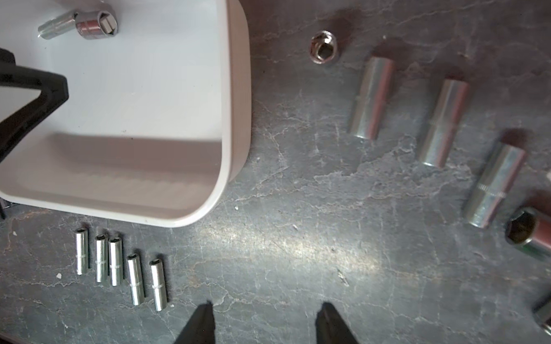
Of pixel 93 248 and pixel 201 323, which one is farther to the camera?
pixel 93 248

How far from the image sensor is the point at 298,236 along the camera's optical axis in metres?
0.22

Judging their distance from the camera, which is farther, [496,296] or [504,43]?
[496,296]

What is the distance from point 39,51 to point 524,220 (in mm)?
405

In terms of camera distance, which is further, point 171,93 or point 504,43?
point 171,93

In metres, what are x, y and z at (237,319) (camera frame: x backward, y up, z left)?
(-0.256, -0.125, 0.035)

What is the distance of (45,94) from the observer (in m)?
0.15

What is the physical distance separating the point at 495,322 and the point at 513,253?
0.154 feet

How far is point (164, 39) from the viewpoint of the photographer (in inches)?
8.58

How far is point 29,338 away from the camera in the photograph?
14.27 inches

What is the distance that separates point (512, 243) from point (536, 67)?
9.5 cm

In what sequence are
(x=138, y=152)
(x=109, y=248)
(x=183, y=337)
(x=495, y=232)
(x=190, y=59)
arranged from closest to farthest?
(x=183, y=337) < (x=495, y=232) < (x=190, y=59) < (x=138, y=152) < (x=109, y=248)

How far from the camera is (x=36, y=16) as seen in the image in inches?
9.21

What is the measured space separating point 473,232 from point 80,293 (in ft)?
1.27

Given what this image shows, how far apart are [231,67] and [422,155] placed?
12.5 centimetres

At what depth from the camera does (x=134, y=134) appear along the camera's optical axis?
0.801ft

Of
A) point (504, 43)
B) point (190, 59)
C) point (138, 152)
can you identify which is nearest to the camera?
point (504, 43)

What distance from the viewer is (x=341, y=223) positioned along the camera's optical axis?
0.695 ft

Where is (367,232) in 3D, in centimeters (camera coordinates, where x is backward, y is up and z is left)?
(-20.8, -4.1, -6.6)

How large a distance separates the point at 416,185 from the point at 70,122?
1.016 ft

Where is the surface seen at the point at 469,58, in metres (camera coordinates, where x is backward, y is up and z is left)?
(-0.170, 0.063, -0.114)

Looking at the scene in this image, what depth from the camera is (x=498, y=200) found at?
169 mm

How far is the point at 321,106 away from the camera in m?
0.20
